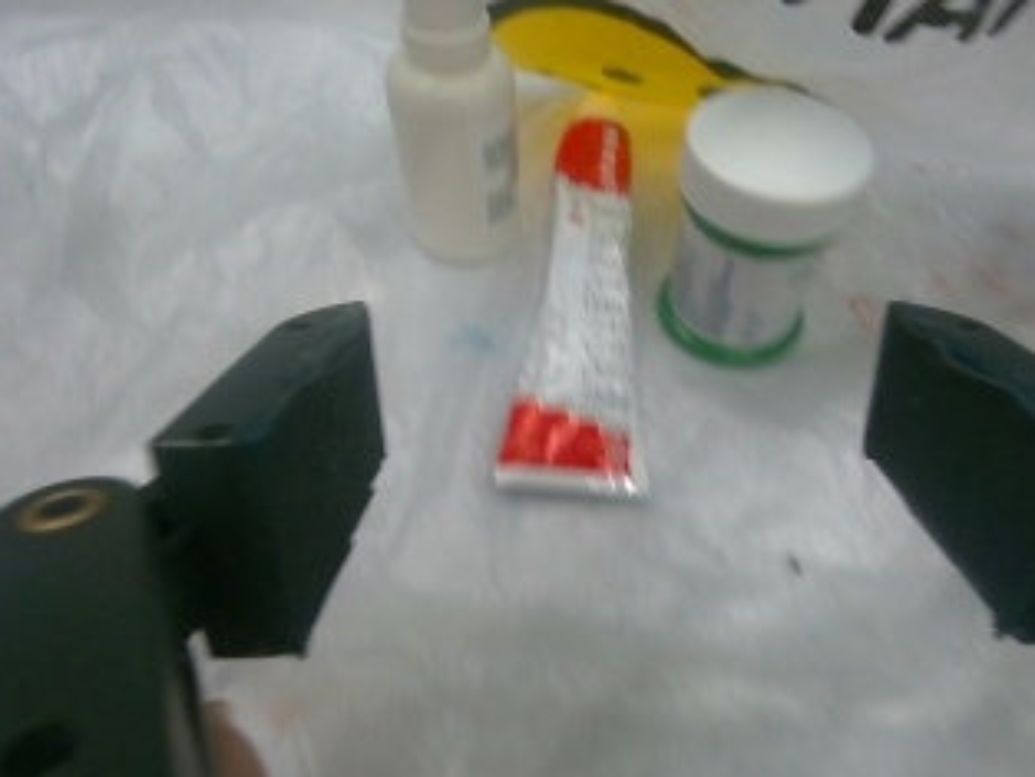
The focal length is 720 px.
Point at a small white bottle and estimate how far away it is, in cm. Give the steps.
Position in the image: (454, 133)
Edges: (395, 132), (514, 132)
Size in pixels = 514 - 395 = 119 px
True size ≈ 2.9 cm
Distance from the camera = focal length · true size / size in pixels = 720 · 2.9 / 119 = 17.5 cm
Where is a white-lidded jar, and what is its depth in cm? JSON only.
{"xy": [755, 226], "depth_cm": 14.7}
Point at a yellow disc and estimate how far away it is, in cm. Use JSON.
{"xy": [616, 51], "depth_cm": 20.4}
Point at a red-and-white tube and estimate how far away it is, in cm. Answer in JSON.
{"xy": [577, 312], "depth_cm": 17.4}
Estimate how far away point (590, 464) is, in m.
0.157
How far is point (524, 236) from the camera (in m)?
0.203
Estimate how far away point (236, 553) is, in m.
0.073
